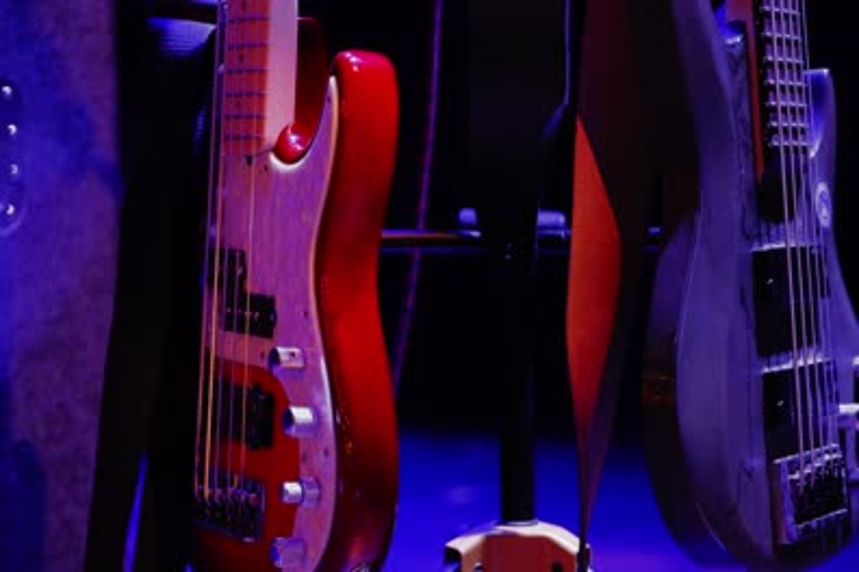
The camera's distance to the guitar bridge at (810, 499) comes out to 1.34 metres.
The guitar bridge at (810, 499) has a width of 0.07 metres.
